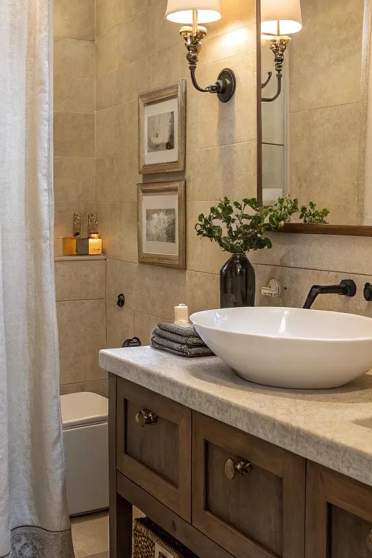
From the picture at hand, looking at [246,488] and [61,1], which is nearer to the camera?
[246,488]

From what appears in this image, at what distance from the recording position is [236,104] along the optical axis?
2.44m

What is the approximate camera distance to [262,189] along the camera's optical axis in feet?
7.62

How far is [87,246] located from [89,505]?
1.18 m

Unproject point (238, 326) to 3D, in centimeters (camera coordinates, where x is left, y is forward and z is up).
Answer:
(-14, 198, -13)

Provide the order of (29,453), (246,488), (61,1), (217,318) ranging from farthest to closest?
(61,1) → (29,453) → (217,318) → (246,488)

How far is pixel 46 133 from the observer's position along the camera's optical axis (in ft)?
7.22

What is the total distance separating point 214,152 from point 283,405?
1317mm

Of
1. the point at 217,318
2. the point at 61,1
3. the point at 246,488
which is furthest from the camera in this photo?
the point at 61,1

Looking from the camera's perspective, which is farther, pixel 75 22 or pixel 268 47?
pixel 75 22

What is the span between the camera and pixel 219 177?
8.40 ft

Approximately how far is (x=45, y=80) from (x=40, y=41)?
128 mm

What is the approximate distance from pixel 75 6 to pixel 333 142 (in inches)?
73.0

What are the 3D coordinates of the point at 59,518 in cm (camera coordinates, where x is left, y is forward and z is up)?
(42, 229, -78)

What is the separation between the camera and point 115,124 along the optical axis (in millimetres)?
3245

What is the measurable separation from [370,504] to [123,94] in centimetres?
236

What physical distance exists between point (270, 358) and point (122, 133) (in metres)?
1.92

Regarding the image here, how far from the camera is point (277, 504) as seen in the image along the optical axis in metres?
1.47

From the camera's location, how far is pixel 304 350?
1.50 meters

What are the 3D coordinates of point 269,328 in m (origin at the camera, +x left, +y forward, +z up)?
(-0.23, 2.00, -0.14)

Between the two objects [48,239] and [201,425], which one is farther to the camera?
[48,239]

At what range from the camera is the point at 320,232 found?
211 cm

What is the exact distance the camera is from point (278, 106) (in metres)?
2.23
